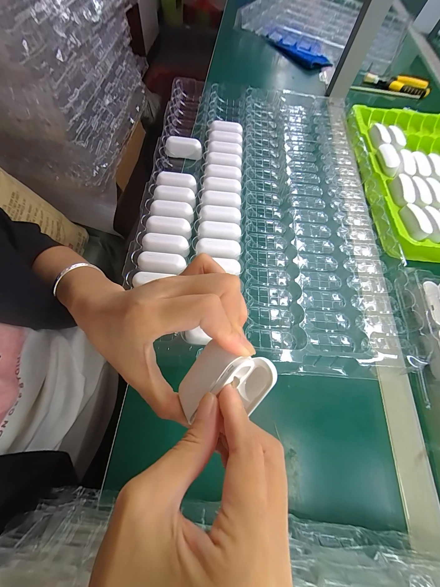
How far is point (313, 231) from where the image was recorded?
1.193 feet

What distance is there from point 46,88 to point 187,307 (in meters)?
0.800

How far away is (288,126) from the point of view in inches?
18.82

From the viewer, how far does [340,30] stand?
0.687m

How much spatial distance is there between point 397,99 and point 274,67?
1.105ft

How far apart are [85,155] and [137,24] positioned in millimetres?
1915

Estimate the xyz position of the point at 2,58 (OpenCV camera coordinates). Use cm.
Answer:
(-44.7, -48.4, 46.2)

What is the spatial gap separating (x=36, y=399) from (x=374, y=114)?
0.801 m

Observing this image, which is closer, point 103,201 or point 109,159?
point 109,159

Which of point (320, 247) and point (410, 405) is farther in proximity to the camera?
point (320, 247)

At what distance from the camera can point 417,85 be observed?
58.1 cm

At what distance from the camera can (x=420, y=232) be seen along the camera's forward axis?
346mm

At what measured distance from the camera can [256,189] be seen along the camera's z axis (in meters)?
0.390

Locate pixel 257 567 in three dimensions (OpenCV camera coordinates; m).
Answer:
(0.013, 0.094, 0.077)

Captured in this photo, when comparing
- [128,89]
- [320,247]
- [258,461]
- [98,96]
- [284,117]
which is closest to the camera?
[258,461]

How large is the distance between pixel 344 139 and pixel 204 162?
0.318 m

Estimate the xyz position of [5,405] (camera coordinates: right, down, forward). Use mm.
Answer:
(-186, 97, 195)

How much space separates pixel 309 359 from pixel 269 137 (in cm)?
44.4

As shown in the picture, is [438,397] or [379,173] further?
[379,173]

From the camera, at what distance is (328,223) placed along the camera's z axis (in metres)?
0.377

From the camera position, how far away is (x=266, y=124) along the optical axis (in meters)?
0.478

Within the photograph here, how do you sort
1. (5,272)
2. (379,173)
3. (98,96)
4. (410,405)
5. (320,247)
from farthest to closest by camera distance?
1. (98,96)
2. (379,173)
3. (320,247)
4. (410,405)
5. (5,272)

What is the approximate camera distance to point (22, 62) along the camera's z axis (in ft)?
1.544
